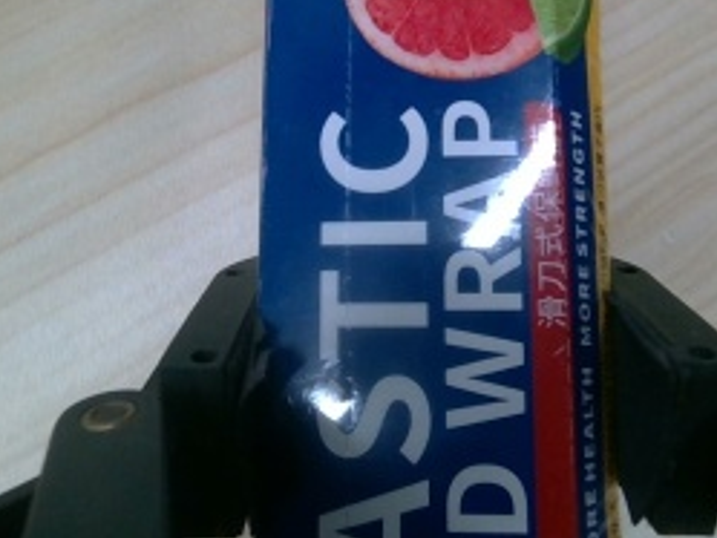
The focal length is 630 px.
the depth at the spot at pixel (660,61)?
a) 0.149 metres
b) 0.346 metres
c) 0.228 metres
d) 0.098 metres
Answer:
a
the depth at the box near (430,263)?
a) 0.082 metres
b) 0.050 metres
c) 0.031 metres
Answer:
a
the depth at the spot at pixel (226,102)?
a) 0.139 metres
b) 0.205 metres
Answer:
a
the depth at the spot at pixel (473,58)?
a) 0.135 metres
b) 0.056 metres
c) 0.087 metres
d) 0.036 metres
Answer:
c
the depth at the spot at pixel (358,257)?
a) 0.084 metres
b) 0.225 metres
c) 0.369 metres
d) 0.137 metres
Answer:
a
